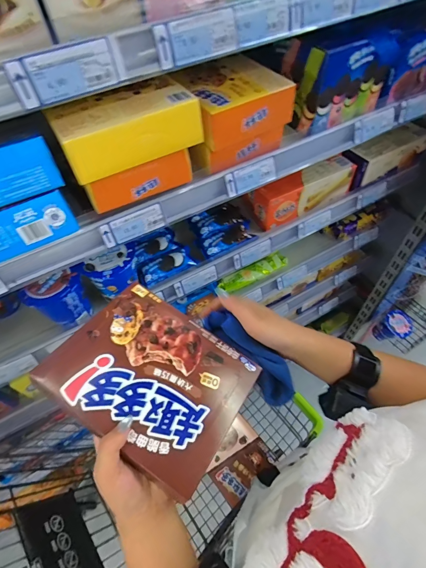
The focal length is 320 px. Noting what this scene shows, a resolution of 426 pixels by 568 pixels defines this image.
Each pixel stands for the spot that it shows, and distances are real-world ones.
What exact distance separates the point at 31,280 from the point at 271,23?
442mm

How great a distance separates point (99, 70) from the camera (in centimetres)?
31.1

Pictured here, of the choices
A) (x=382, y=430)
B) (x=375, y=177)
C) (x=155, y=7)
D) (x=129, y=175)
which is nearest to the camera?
(x=382, y=430)

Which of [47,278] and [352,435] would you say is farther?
[47,278]

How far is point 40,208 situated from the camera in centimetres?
36.4

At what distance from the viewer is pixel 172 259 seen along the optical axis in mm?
633

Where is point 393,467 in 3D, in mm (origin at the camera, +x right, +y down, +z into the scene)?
(124, 125, 220)

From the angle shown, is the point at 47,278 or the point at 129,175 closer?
the point at 129,175

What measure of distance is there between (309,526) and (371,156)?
706mm

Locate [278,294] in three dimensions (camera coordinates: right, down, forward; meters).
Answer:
(0.198, 0.031, 0.984)

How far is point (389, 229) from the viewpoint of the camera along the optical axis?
3.408 ft

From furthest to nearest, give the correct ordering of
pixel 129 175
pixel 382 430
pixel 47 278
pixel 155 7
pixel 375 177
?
1. pixel 375 177
2. pixel 47 278
3. pixel 129 175
4. pixel 155 7
5. pixel 382 430

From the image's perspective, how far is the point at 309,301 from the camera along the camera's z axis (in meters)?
1.17

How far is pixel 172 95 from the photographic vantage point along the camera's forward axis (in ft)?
1.24

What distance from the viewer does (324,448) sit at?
27.2cm

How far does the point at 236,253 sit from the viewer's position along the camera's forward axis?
0.67 metres

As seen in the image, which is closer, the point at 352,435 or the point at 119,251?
the point at 352,435

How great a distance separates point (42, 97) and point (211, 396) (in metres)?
0.34

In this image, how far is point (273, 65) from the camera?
0.56m

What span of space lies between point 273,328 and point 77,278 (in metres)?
0.34

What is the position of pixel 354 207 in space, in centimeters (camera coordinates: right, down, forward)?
(34.1, -18.6, 78.0)

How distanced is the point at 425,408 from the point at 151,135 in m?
0.38

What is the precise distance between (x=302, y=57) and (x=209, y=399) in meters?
0.53
